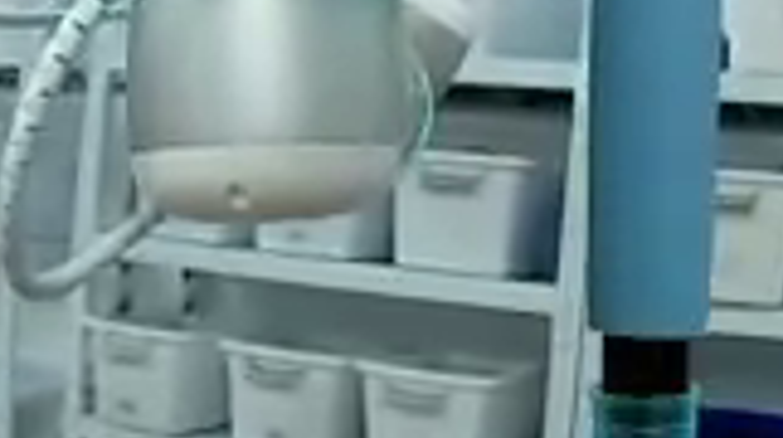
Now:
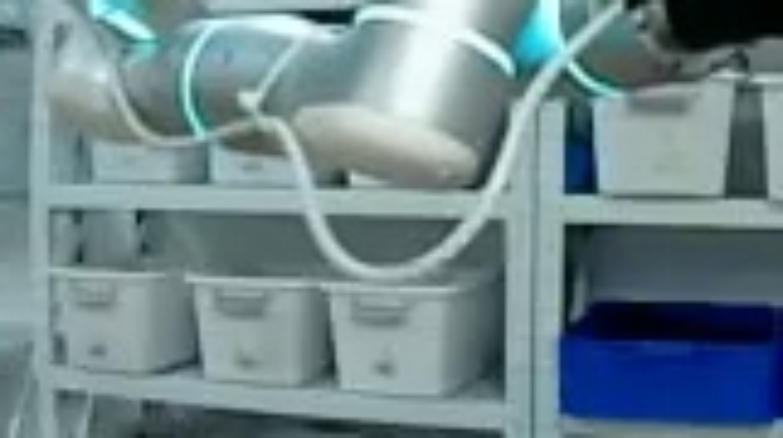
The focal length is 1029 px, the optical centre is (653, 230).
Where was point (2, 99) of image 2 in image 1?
[53, 141]
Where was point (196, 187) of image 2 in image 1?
[239, 251]
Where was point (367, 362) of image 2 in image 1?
out of view
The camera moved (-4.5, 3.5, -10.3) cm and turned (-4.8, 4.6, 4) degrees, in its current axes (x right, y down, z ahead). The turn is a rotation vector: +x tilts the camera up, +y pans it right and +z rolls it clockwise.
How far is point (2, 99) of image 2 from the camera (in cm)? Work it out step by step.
Match in image 1: (53, 141)
Lens distortion: too large to triangulate
Depth by eye ≈ 227.8 cm
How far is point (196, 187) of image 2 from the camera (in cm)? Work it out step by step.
Match in image 1: (239, 251)
Lens distortion: too large to triangulate
Depth by eye ≈ 203.3 cm
